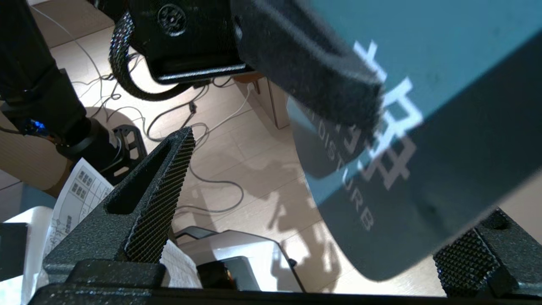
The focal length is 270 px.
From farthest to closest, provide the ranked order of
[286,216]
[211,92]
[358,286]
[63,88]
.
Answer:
[211,92] → [286,216] → [358,286] → [63,88]

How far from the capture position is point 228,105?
140.3 cm

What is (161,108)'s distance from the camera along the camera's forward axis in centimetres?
146.4

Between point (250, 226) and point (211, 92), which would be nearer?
point (250, 226)

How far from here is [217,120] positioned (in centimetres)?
135.3

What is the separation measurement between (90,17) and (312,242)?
2300mm

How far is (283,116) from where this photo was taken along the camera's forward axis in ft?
3.966

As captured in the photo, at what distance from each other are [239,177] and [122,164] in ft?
2.184

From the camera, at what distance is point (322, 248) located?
929mm

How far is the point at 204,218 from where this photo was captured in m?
1.068

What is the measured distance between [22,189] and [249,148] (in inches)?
43.59

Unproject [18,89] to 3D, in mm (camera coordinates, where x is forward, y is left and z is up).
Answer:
(341, 321, 81)

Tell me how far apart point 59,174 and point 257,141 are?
881 mm

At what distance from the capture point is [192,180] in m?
1.180

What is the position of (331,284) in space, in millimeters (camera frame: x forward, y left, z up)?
(858, -189, -415)

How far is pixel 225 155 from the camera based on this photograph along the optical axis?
1232mm

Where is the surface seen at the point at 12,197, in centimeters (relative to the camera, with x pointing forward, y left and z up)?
(127.5, 122.7, -20.8)

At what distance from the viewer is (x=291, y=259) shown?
2.963 feet

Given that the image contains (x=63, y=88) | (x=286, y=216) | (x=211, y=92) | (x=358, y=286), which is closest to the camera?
(x=63, y=88)

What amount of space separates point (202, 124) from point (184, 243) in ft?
2.367

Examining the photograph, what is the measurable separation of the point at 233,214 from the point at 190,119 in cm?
59.1

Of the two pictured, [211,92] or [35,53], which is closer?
[35,53]
